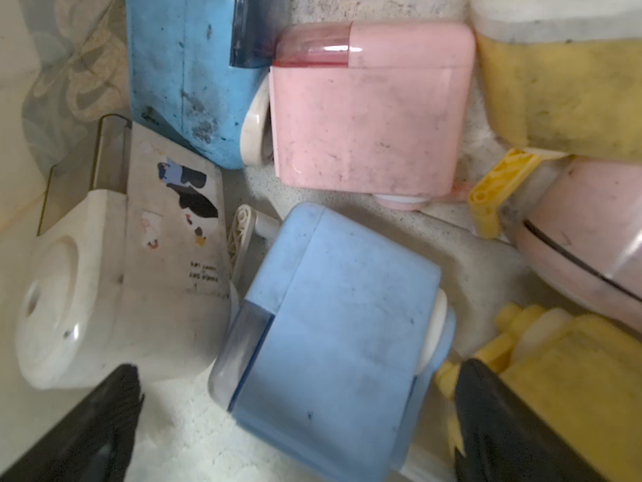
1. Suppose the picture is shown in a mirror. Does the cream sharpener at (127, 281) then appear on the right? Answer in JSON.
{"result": "yes"}
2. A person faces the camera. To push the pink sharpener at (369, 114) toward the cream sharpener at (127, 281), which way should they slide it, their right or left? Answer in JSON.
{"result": "right"}
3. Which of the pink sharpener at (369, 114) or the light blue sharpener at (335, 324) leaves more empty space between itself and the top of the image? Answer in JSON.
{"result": "the light blue sharpener"}
